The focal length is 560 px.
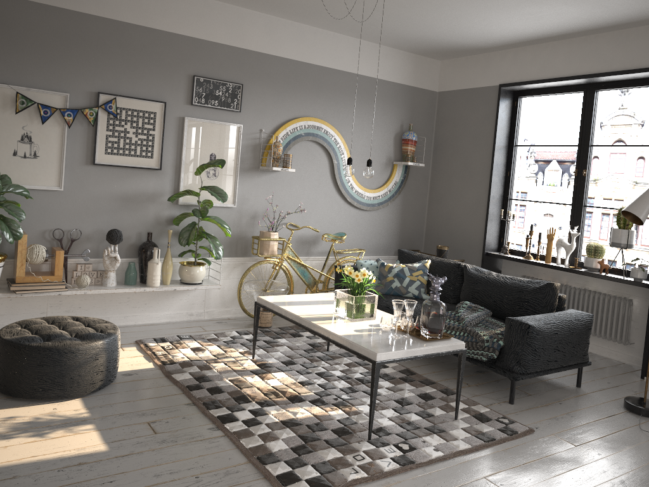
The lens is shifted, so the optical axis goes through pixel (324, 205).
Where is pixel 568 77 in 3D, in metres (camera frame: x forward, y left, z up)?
(5.41, -2.35, 1.24)

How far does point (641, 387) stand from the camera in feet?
14.7

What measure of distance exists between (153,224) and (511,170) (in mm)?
3803

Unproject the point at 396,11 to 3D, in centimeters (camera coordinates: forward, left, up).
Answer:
(505, -65, 175)

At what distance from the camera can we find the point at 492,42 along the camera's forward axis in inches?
228

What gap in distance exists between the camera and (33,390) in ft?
10.6

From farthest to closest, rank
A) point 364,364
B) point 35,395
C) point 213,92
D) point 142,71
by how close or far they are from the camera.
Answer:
point 213,92
point 142,71
point 364,364
point 35,395

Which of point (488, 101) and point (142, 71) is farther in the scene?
point (488, 101)

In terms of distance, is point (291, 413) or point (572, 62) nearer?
point (291, 413)

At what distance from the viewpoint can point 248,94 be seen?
215 inches

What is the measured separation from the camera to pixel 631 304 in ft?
16.6

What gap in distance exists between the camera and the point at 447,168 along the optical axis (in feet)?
21.9

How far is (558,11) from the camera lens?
4671 mm

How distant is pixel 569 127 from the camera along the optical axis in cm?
3909

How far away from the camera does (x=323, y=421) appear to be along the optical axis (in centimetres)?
329

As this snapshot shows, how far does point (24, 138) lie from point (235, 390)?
8.51ft

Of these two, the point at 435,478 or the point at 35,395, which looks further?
the point at 35,395

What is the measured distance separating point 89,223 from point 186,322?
1.26 metres

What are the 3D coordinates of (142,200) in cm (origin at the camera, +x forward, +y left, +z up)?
(498, 162, 4)

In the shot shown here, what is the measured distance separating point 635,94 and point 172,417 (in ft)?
128

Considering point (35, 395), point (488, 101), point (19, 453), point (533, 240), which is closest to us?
point (19, 453)

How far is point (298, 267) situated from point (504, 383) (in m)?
2.31

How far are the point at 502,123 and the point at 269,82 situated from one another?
2.56 meters
